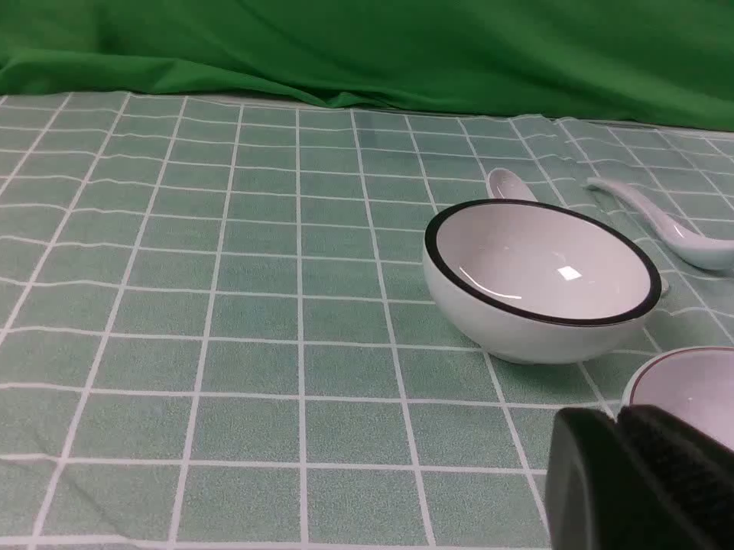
Q: Need the closer of the surface at <21, 424> and the surface at <365, 198> to the camera. Answer in a sentence.
A: Comparing how far the surface at <21, 424> and the surface at <365, 198> are from the camera, the nearer is the surface at <21, 424>.
Q: Need the closer of the surface at <352, 224> and the surface at <14, 472> to the camera. Answer in a sentence.
A: Comparing how far the surface at <352, 224> and the surface at <14, 472> are from the camera, the nearer is the surface at <14, 472>.
Q: Need the closer of the surface at <508, 69> and the surface at <317, 159> to the camera. Answer in a sentence.
A: Comparing how far the surface at <508, 69> and the surface at <317, 159> are from the camera, the nearer is the surface at <317, 159>.
Q: Depth of the surface at <248, 338> from the viewer? Answer in a sentence.
A: The distance between the lens and the surface at <248, 338> is 34.8 centimetres.
Q: What's the as-the-crow-flies distance from the surface at <14, 472> to the surface at <248, 338>? Answer in a sentence.
A: The surface at <14, 472> and the surface at <248, 338> are 12.2 centimetres apart.
Q: So how far is the surface at <21, 424> from the surface at <352, 224>? Answer in a sentence.
A: The distance separating the surface at <21, 424> and the surface at <352, 224> is roughly 23.7 centimetres.
